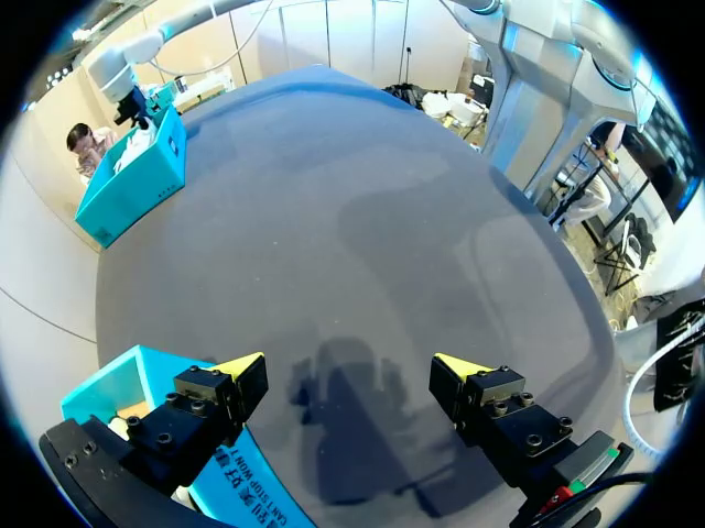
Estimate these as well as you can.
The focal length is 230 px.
Operator: I want to know how far the spot at pixel <357, 345> is from the camera. [m] Leave out the unit.
Robot: 0.269
Operator: I want to know how far the spot at pixel <401, 394> is from the camera. [m] Leave out the unit.
Robot: 0.241
Operator: I want to know how far the spot at pixel <226, 87> is from the camera. [m] Leave out the unit.
Robot: 1.268
Operator: I want to know how far the spot at pixel <212, 228> is from the camera. [m] Leave out the unit.
Robot: 0.353
Operator: I want to know how far the spot at pixel <306, 182> is from the camera. [m] Leave out the unit.
Robot: 0.391
